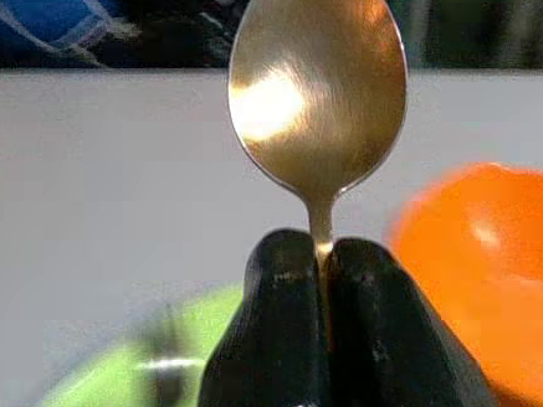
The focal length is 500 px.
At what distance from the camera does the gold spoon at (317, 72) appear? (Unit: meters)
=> I'd say 0.12 meters.
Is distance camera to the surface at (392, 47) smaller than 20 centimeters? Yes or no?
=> yes
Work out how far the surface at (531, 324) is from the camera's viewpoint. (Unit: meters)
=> I'd say 0.26 meters.
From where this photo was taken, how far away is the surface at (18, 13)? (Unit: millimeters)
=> It's about 800 millimeters away.
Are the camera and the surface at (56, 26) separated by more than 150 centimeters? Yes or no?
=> no
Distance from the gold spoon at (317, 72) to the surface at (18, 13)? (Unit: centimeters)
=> ~84 centimeters
